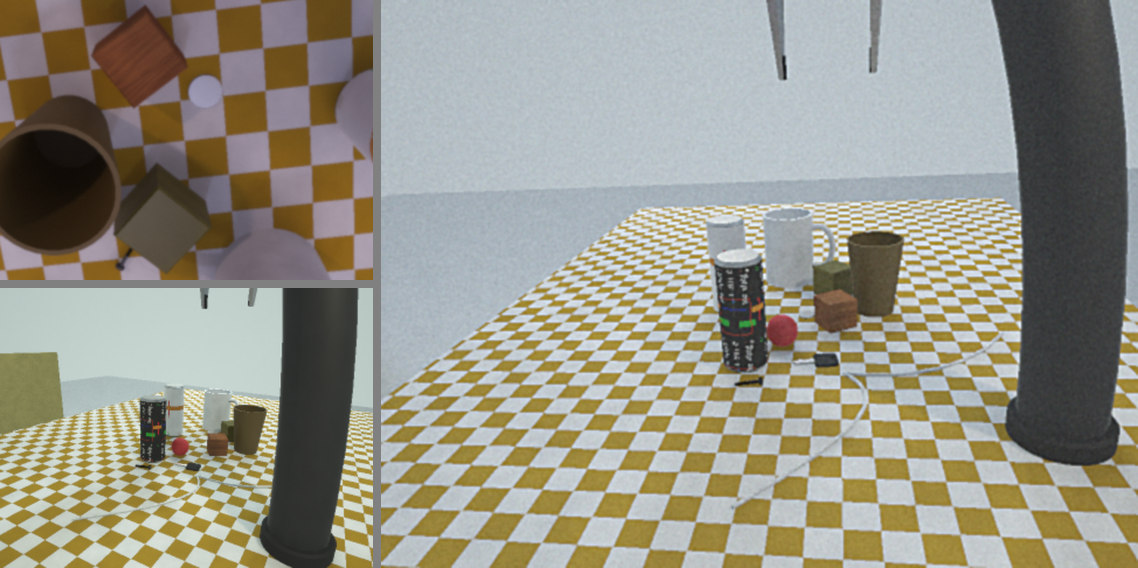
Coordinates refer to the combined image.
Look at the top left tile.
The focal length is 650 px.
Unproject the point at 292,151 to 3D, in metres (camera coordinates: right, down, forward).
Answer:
(0.071, 0.008, 0.453)

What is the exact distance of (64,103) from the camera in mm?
393

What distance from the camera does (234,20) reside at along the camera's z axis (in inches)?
16.64

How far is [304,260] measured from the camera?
1.419ft

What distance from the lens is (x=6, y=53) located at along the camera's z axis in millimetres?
419

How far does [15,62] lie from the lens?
1.382 ft

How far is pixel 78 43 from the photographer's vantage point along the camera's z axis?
0.420 metres

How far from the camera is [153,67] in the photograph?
1.270 feet

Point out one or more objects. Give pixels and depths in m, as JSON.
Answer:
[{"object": "coin", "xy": [205, 91], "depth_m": 0.434}, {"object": "bolt", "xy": [122, 262], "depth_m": 0.466}, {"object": "block", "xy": [139, 57], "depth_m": 0.385}, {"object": "cup", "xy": [53, 179], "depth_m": 0.422}]

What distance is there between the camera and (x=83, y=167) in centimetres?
43.9
